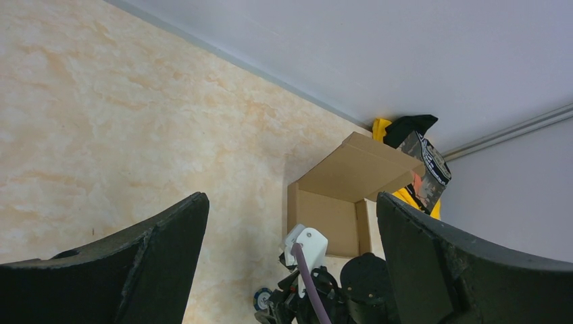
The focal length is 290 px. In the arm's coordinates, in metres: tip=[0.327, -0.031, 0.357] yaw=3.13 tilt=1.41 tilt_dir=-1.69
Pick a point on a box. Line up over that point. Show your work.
Box: pixel (367, 169)
Spot straight below the gripper: (151, 275)
Error right in the image: about 0.322 m
Error up in the image: about 0.207 m
Image right, in the arm's axes = (cos(yaw), sin(yaw)) = (cos(3.13), sin(3.13)) = (-1.000, 0.012)
Image up, in the arm's axes = (-sin(yaw), cos(yaw)) = (-0.012, -1.000)
Move = error right * image right + error up * image up = 0.322 * (-1.000, 0.012) + 0.207 * (-0.012, -1.000) = (-0.324, -0.203) m
Target = tip + move = (0.327, -0.031) + (-0.324, -0.203) = (0.003, -0.234) m
Distance to move = sqrt((-0.324)^2 + (-0.203)^2) = 0.382 m
Already lined up (within 0.02 m)? 0.382 >= 0.02, so no
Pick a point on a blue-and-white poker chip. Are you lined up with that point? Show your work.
Blue-and-white poker chip: pixel (259, 297)
Spot straight below the gripper: (151, 275)
Error right in the image: about 0.171 m
Error up in the image: about -0.019 m
Image right, in the arm's axes = (cos(yaw), sin(yaw)) = (cos(3.13), sin(3.13)) = (-1.000, 0.012)
Image up, in the arm's axes = (-sin(yaw), cos(yaw)) = (-0.012, -1.000)
Move = error right * image right + error up * image up = 0.171 * (-1.000, 0.012) + (-0.019) * (-0.012, -1.000) = (-0.171, 0.021) m
Target = tip + move = (0.327, -0.031) + (-0.171, 0.021) = (0.156, -0.010) m
Distance to move = sqrt((-0.171)^2 + 0.021^2) = 0.172 m
Lined up (within 0.02 m)? 0.172 >= 0.02, so no
